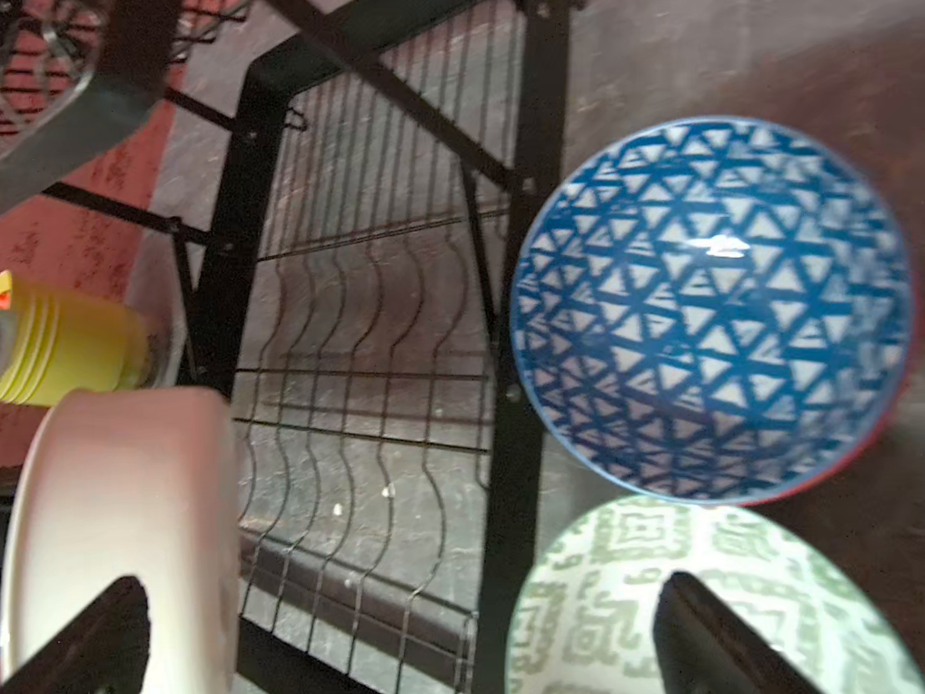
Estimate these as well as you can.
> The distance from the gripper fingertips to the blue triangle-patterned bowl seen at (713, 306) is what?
17.9 centimetres
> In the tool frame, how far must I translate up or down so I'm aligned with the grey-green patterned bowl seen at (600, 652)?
12.8 centimetres down
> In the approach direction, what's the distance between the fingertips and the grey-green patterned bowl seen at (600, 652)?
7.3 centimetres
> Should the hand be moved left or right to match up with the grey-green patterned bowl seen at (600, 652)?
Right
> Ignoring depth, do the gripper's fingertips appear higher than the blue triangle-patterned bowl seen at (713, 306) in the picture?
No
